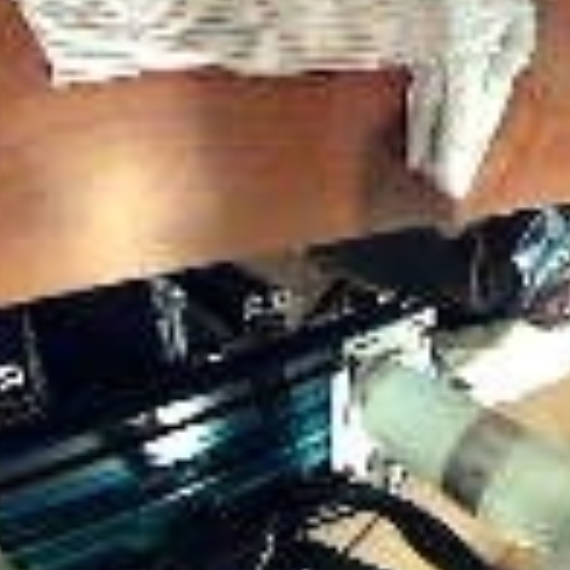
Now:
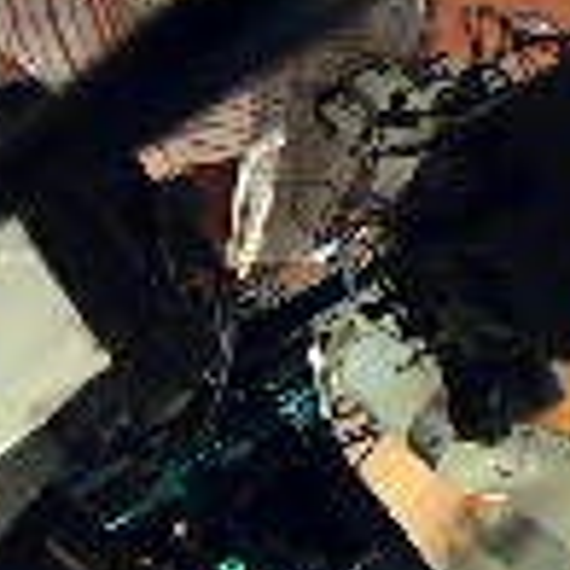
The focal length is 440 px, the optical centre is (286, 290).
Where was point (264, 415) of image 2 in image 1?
[278, 449]
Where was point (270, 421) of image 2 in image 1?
[283, 459]
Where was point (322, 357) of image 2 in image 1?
[350, 387]
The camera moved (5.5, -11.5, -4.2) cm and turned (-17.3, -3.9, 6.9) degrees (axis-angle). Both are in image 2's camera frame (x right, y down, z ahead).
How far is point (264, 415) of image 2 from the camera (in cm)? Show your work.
Match in image 1: (278, 449)
Lens distortion: small
With the camera's turn undone = (278, 449) rotated by (17.3, 3.9, -6.9) degrees = (318, 308)
Parallax in y = 308 - 415 = -107 px
Pixels from centre = 308 - 290 = 18 px
Depth = (focal length · move down - pixels from centre · move ahead) / parallax = (440 · (-11.5) - 18 · (-4.2)) / (-107) = (-5060 - (-75.6)) / (-107) = -4984.4 / (-107) = 46.6 cm
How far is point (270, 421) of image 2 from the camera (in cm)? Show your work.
Match in image 1: (283, 459)
Lens distortion: too large to triangulate
Depth ≈ 48.0 cm
